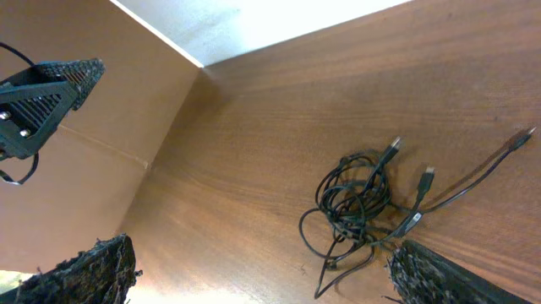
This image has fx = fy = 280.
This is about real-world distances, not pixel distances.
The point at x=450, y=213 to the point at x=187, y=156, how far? 25.9 inches.
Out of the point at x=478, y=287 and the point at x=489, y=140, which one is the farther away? The point at x=489, y=140.
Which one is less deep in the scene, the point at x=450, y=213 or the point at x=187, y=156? The point at x=450, y=213.
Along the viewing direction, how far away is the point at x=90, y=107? 33.0 inches.
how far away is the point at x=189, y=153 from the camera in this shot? 31.0 inches.
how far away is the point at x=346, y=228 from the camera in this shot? 13.4 inches.
